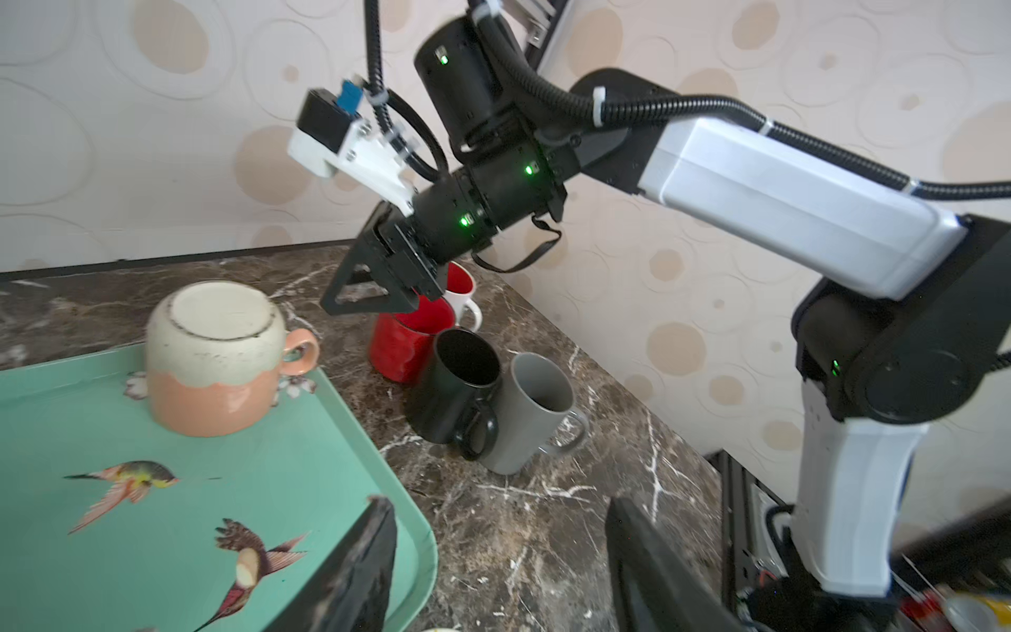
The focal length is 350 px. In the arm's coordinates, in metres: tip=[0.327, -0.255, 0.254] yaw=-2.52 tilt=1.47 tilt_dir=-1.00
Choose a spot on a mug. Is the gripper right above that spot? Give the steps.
Mug: pixel (219, 356)
Where the gripper would land: below the image
Offset right in the image ≈ -0.150 m
Offset up in the image ≈ 0.149 m
Image right, in the arm's axes = (cos(yaw), sin(yaw)) = (cos(-2.52), sin(-2.52)) = (-0.813, -0.582)
Image up, in the arm's axes = (-sin(yaw), cos(yaw)) = (0.582, -0.813)
Move = offset right × image right + offset up × image up = -0.150 × (-0.813, -0.582) + 0.149 × (0.582, -0.813) = (0.209, -0.034) m
Target = tip + move = (0.327, -0.255) + (0.209, -0.034) = (0.536, -0.289) m
Distance to move = √(0.209² + (-0.034)²) = 0.212 m
Lined up (within 0.02 m)? 0.212 ≥ 0.02, so no
